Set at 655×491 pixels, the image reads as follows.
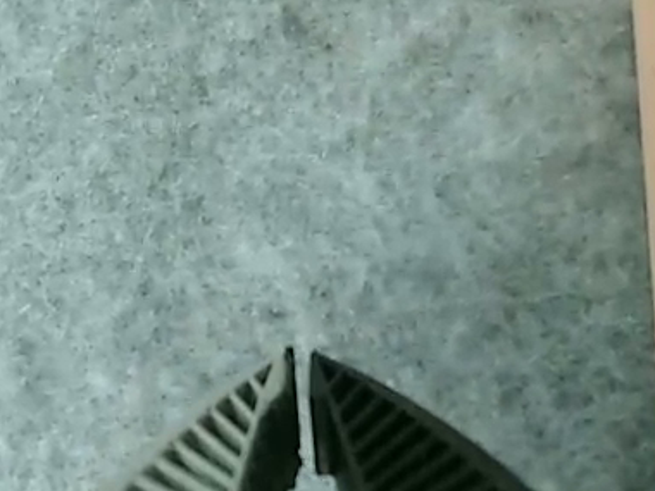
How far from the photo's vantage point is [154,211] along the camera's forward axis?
0.182 meters

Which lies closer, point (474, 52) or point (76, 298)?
point (474, 52)

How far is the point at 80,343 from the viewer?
0.184 metres

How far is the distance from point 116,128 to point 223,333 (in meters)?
0.058

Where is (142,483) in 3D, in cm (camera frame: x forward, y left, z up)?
(9.5, 2.2, -2.9)

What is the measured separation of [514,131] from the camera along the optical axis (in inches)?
6.14

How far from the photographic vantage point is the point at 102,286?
0.604 feet

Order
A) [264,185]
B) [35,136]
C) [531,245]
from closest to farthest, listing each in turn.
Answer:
[531,245] < [264,185] < [35,136]

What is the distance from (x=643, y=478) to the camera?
138mm

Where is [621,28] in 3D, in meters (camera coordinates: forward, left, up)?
(0.152, -0.058, 0.043)

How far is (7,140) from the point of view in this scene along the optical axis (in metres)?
0.202

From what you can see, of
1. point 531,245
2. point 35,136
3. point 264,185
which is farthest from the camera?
point 35,136

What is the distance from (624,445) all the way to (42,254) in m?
0.138

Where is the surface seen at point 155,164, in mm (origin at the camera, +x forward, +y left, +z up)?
(184, 40, 19)

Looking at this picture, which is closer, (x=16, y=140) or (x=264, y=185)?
(x=264, y=185)

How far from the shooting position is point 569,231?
0.149 metres

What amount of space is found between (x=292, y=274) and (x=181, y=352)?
0.031 meters

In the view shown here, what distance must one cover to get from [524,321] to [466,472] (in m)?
0.060

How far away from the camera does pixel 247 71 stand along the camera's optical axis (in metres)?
0.180

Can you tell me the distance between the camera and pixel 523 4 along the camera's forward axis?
15.9 centimetres

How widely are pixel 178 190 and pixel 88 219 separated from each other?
0.080ft

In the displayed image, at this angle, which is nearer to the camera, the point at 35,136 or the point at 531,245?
the point at 531,245
